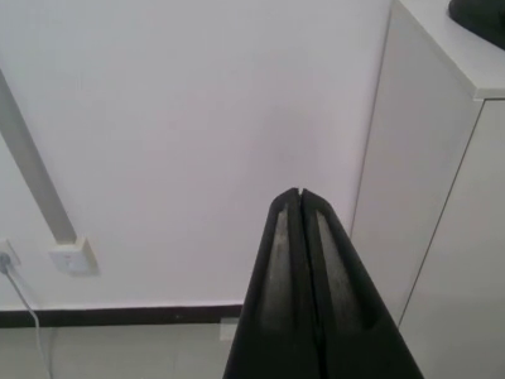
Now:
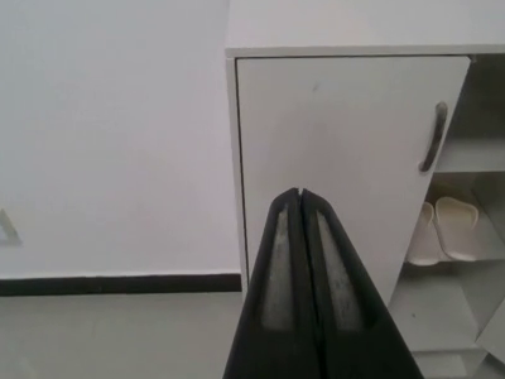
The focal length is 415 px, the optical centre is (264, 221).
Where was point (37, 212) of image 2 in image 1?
[125, 242]
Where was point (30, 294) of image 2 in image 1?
[104, 325]
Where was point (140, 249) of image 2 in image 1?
[229, 278]
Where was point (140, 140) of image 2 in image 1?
[252, 167]
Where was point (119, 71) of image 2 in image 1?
[243, 94]
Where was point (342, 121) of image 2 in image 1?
out of view
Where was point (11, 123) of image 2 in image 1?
[114, 150]
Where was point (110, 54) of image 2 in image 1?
[236, 76]
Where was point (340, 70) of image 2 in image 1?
out of view
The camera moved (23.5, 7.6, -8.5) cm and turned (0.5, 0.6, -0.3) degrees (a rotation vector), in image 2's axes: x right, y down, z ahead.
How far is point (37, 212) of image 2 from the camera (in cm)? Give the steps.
Same point in image 1: (125, 242)
Lens distortion: small
With the camera's turn undone = (125, 242) rotated by (-0.5, -0.6, 0.3) degrees = (120, 245)
Disparity in x = 120 − 37 = 83 px
Pixels from centre = 120 − 264 = -144 px
Depth = (focal length × move right − pixels from centre × move ahead) ÷ disparity = (415 × 23.5 − (-144) × (-8.5)) ÷ 83 = (9752.5 − 1224) ÷ 83 = 8528.5 ÷ 83 = 102.8 cm
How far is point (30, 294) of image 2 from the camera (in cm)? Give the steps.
Same point in image 1: (104, 325)
Lens distortion: small
With the camera's turn undone = (104, 325) rotated by (-0.5, -0.6, 0.3) degrees = (98, 328)
Disparity in x = 98 − 30 = 68 px
Pixels from centre = 98 − 264 = -166 px
Depth = (focal length × move right − pixels from centre × move ahead) ÷ disparity = (415 × 23.5 − (-166) × (-8.5)) ÷ 68 = (9752.5 − 1411) ÷ 68 = 8341.5 ÷ 68 = 122.7 cm
